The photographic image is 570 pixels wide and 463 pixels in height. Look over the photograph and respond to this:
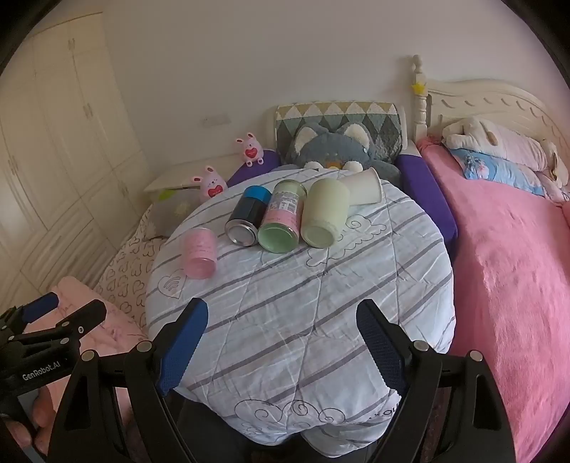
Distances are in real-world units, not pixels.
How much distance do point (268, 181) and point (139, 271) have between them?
0.980m

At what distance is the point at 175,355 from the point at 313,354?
0.196 m

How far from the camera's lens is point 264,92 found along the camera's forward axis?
43.71 inches

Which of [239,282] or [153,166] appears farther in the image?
[153,166]

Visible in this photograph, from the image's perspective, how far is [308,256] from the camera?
13.70 inches

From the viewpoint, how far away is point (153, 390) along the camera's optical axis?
0.050m

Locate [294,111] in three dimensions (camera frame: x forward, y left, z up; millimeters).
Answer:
(1037, -67, 718)

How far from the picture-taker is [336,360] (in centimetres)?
21.9

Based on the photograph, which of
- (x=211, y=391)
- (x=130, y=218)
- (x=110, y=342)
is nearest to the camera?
(x=211, y=391)

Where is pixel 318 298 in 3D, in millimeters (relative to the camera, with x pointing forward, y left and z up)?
(287, -49, -74)

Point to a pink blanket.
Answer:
(506, 256)

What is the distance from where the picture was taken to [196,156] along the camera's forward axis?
1.607 m

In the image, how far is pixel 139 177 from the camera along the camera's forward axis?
5.610 ft

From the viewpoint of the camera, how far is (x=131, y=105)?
132.5 cm

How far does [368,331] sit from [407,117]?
4.331 feet

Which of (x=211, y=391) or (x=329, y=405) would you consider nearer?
(x=329, y=405)

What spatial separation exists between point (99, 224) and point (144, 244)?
0.673m

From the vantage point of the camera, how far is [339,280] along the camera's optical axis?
0.992 ft
